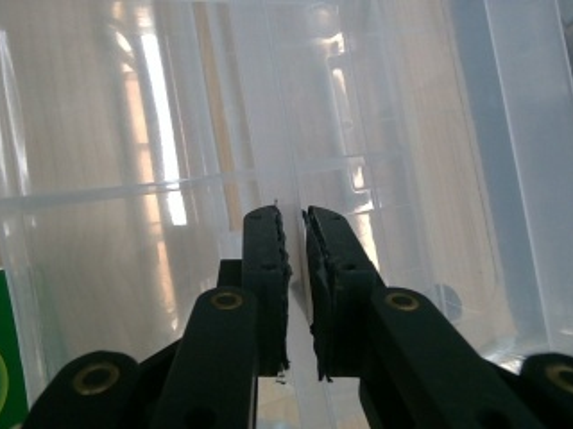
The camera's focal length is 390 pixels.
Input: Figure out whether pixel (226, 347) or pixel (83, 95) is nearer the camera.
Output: Pixel (226, 347)
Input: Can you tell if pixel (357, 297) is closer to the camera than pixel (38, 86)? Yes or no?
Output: Yes
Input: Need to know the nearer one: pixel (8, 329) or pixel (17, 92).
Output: Pixel (8, 329)
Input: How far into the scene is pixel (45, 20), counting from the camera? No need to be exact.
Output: 25 cm
